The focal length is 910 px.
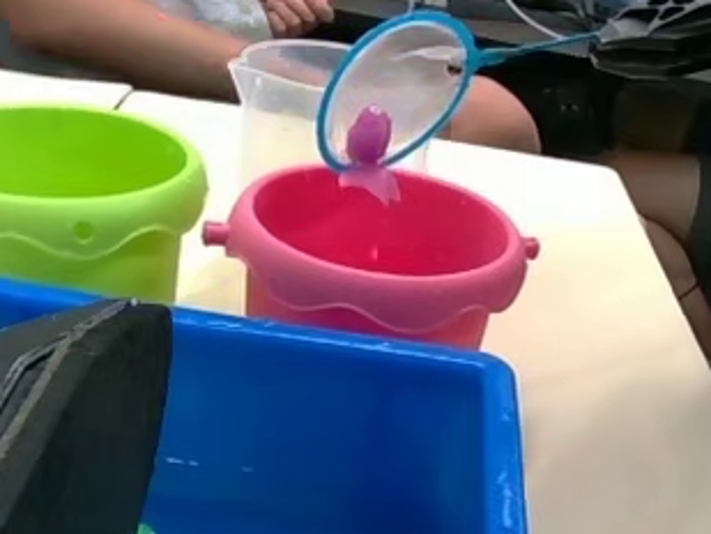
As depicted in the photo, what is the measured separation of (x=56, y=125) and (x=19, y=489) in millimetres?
377

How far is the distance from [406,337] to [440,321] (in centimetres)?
1.3

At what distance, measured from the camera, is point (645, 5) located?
0.350 meters

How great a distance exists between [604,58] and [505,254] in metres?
0.089

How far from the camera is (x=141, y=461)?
0.294 ft

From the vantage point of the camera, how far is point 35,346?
3.02 inches

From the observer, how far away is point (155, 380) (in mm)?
93

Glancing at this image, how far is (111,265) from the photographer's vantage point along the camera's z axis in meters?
0.345

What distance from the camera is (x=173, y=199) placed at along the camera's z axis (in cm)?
35.5

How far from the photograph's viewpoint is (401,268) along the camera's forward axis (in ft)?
1.337

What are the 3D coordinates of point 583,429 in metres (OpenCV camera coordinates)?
(0.105, 0.076, 0.416)

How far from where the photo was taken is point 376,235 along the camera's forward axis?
40.5 cm

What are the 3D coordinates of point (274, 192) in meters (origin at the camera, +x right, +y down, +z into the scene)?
(-0.033, -0.030, 0.376)

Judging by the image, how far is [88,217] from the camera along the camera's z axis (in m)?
0.335

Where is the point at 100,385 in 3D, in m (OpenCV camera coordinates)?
(-0.021, 0.010, 0.077)

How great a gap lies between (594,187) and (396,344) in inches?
18.11

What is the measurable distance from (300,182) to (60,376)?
31.7 cm
